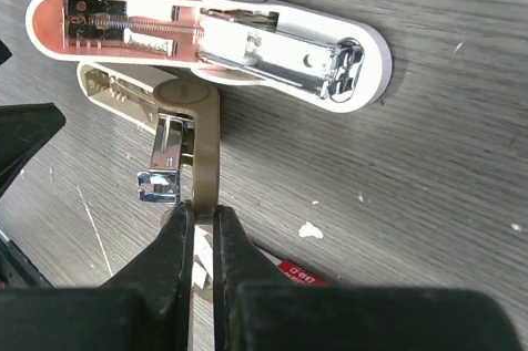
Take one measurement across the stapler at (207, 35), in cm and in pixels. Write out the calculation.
Physical size ≈ 10.8 cm
Endpoints: (30, 2), (391, 71)
Apparent size = √((391 - 30)² + (71 - 2)²) = 368 px
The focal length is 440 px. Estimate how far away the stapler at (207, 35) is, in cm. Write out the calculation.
Distance from the camera = focal length × physical size / apparent size = 440 × 10.8 / 368 = 12.9 cm
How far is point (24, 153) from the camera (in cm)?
21.7
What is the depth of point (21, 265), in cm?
42.2
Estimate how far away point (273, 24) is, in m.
0.141
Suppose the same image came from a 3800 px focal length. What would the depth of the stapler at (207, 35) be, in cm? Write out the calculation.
Distance from the camera = focal length × physical size / apparent size = 3800 × 10.8 / 368 = 111.5 cm
